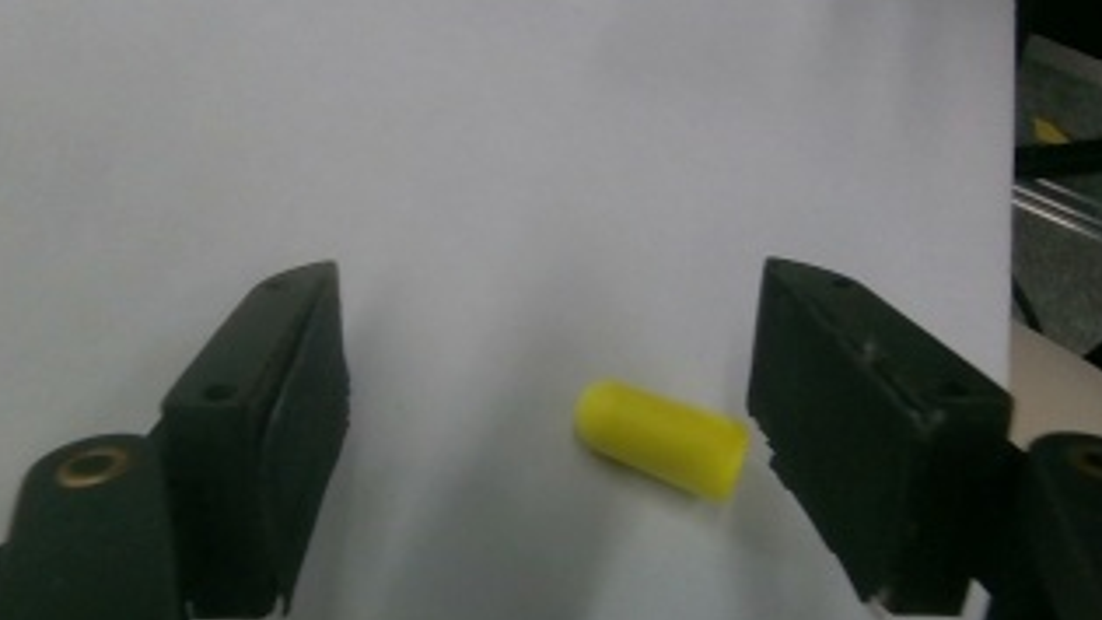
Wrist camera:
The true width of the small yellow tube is 0.012 m.
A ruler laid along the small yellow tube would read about 0.025 m.
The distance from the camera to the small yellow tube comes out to 0.115 m.
